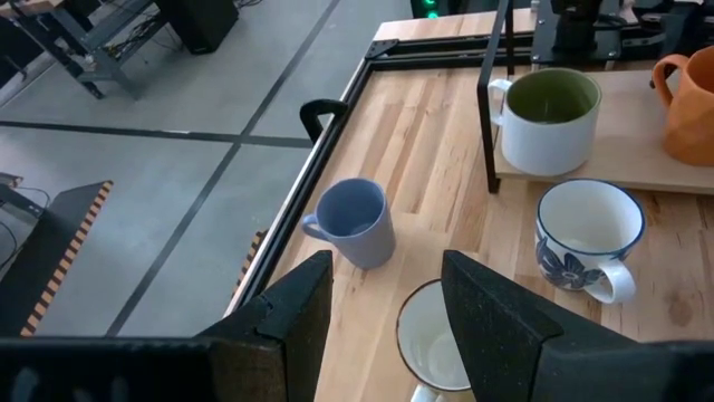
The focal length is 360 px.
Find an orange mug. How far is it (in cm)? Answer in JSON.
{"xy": [690, 105], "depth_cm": 35.1}
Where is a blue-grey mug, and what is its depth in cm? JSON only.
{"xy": [348, 222], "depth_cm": 47.8}
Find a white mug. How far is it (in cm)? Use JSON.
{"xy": [591, 217], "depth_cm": 35.9}
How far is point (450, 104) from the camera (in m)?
0.632
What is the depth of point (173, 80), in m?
3.062
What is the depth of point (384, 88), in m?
0.716
